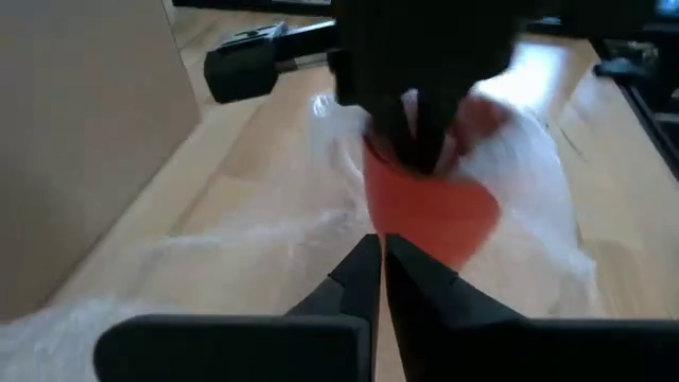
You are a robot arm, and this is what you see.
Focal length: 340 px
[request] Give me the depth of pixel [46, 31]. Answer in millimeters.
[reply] 205 mm
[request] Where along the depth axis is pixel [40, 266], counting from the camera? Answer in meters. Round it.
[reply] 0.23 m
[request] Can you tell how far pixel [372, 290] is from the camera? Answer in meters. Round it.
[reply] 0.07 m
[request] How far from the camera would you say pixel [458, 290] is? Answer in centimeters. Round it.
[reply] 7 cm
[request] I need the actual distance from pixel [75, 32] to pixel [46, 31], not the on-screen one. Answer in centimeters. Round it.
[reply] 2 cm
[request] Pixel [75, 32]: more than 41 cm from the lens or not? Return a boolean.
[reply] False
